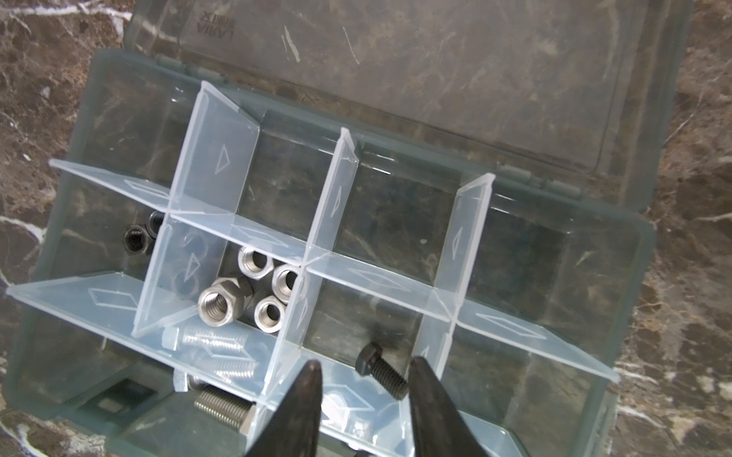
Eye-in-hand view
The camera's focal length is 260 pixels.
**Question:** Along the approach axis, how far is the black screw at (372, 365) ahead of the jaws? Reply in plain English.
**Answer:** Looking down the gripper's axis, the fingertips are behind the black screw at (372, 365) by 4.4 cm.

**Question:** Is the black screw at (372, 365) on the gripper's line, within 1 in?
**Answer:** no

